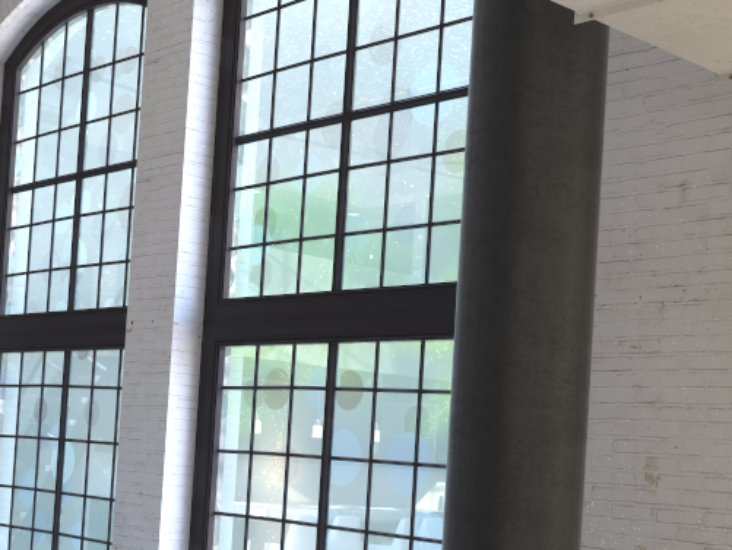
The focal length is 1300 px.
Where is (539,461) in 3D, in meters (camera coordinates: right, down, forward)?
(0.64, 0.69, 4.88)

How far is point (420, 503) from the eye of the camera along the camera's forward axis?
291 inches

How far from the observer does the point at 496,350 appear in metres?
4.96

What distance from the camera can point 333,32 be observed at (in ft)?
27.7

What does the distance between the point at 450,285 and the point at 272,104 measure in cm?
212

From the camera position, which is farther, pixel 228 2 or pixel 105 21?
pixel 105 21

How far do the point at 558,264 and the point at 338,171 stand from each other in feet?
11.2

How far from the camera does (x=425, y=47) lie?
786 cm

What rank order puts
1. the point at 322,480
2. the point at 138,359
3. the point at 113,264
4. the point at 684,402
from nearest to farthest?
1. the point at 684,402
2. the point at 322,480
3. the point at 138,359
4. the point at 113,264

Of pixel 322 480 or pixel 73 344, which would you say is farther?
pixel 73 344

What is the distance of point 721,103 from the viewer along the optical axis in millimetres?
6099

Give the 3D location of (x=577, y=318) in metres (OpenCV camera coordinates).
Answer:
(0.79, 0.17, 5.01)

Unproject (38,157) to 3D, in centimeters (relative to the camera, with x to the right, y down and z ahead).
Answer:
(-275, -100, 1084)

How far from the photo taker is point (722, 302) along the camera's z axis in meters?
5.94

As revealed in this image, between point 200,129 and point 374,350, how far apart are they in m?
2.21

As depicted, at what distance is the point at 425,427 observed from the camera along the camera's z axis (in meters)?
7.44

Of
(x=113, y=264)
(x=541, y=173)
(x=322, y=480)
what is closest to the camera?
(x=541, y=173)

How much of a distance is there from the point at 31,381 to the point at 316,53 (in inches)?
152

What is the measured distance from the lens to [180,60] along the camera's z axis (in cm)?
903

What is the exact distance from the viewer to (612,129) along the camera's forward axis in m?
6.47

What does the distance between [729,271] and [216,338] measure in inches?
152

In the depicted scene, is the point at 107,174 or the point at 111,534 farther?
the point at 107,174

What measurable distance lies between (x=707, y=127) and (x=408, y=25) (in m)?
2.41
